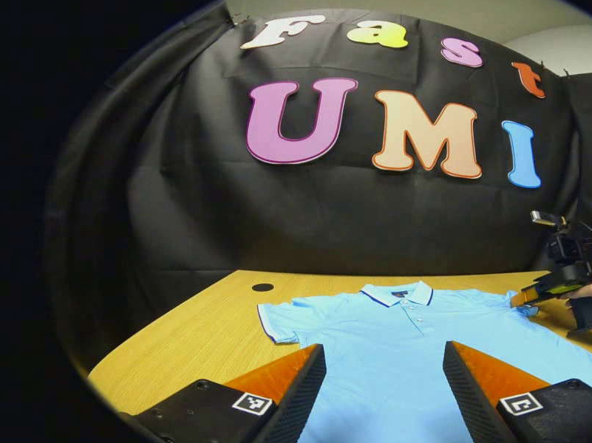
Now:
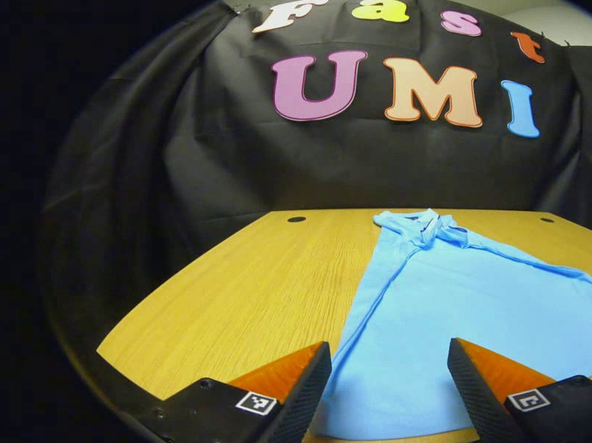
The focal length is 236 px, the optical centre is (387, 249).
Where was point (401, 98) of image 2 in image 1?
[392, 142]
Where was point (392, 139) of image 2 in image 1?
[379, 193]
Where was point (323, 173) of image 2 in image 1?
[295, 230]
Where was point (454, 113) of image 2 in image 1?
[451, 161]
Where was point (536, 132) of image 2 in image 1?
[537, 182]
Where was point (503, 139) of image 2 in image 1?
[503, 192]
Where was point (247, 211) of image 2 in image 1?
[211, 267]
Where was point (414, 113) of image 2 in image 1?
[407, 161]
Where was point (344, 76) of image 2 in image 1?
[328, 109]
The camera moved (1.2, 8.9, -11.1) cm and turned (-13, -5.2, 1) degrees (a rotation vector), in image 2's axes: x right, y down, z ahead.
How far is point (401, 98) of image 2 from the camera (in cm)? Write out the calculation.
Match in image 1: (392, 142)
Lens distortion: too large to triangulate
Estimated depth ≈ 61.7 cm
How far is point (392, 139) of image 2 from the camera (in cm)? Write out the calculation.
Match in image 1: (379, 193)
Lens distortion: too large to triangulate
Estimated depth ≈ 68.0 cm
